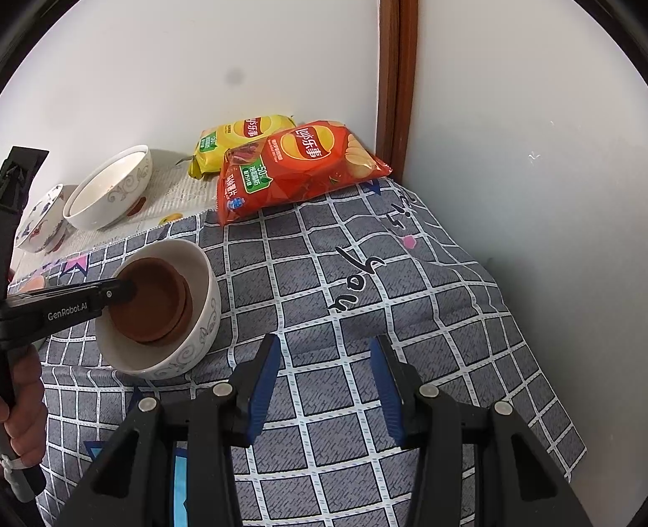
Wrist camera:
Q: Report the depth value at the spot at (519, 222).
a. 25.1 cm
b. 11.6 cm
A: a.
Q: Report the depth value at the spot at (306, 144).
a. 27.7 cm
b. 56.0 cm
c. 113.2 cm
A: a.
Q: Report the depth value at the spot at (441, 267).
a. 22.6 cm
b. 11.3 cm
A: a.
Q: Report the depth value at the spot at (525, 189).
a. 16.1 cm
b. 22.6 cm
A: b.
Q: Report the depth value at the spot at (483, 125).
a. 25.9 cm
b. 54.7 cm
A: a.
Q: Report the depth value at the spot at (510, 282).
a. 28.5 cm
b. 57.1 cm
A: a.
